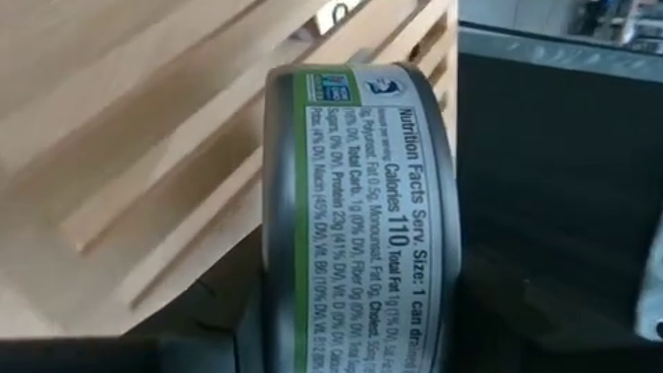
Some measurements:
Pixel (218, 46) is at a depth of 5.1 in.
The distance between the lens and the green-and-white paper label at (361, 239) is 3.0 in.
The depth of pixel (402, 22) is 9.0 in.
